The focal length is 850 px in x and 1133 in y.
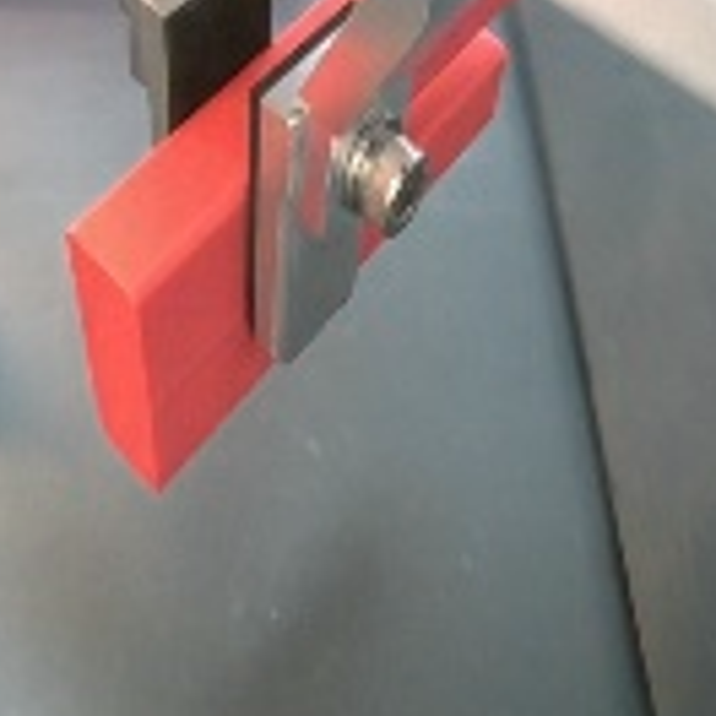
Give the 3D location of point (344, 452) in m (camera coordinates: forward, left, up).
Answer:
(0.264, 0.005, -0.022)

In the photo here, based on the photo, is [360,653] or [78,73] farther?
[78,73]

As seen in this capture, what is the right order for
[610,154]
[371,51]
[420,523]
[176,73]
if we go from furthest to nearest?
[610,154]
[420,523]
[176,73]
[371,51]

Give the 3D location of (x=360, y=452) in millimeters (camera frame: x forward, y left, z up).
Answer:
(266, 0, -22)

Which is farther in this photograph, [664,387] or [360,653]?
[664,387]

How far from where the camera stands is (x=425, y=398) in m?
0.279

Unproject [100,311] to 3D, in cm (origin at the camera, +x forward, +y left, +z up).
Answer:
(12.7, 4.0, 0.5)

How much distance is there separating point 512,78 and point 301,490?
6.63 inches

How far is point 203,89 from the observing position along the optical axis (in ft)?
0.468

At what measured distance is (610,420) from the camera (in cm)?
27.5

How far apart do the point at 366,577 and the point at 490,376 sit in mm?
71

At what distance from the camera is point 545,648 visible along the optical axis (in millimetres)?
248

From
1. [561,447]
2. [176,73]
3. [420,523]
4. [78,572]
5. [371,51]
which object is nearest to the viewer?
[371,51]

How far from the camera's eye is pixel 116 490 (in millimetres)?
244

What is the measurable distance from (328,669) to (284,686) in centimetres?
1.3

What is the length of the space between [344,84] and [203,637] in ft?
0.483

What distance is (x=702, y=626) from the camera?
0.237 m

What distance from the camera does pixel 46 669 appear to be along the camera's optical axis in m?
0.217

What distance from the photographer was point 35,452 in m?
0.245

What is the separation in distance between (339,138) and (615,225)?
0.653 feet

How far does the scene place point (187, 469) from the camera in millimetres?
252

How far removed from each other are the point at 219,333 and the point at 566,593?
154 mm

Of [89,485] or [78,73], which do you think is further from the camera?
[78,73]
